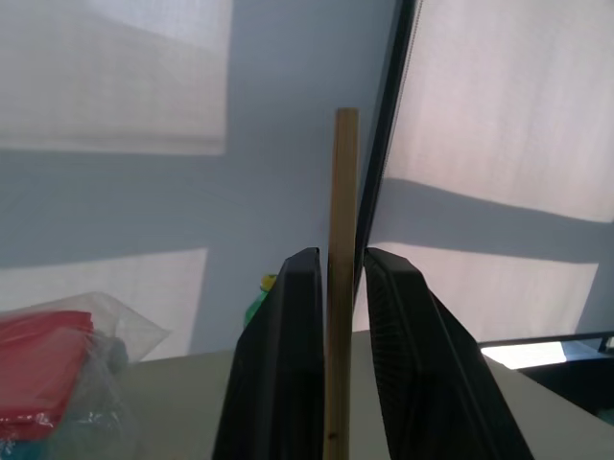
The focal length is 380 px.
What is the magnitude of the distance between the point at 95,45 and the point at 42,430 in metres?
0.563

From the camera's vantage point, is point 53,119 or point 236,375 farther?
point 53,119

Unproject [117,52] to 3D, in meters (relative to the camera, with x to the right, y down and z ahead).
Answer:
(-0.312, -0.298, 0.622)

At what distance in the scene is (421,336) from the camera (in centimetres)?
6.3

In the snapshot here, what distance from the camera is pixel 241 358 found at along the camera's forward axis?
6.4 cm

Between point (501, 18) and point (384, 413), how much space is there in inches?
42.05

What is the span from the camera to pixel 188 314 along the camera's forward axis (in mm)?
824

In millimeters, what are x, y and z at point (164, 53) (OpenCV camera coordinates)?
(-245, -310, 652)

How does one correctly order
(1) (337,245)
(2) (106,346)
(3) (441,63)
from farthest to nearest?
(3) (441,63)
(2) (106,346)
(1) (337,245)

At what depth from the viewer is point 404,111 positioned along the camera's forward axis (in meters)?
0.877

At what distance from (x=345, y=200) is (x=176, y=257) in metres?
0.731

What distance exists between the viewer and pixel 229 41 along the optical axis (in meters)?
0.692

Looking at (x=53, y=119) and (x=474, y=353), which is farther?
(x=53, y=119)

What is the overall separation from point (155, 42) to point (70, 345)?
19.85 inches

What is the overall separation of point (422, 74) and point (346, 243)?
87.9 centimetres

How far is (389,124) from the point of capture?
0.877m

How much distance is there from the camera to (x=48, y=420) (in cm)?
32.6

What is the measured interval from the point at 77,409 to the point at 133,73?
53.1cm

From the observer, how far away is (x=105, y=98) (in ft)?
2.091

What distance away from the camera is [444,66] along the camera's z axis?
2.871ft

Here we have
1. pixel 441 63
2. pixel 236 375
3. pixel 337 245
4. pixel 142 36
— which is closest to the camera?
pixel 236 375

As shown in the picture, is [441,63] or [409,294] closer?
[409,294]

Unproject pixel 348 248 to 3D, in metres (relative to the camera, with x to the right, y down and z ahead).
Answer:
(0.011, 0.004, 0.102)
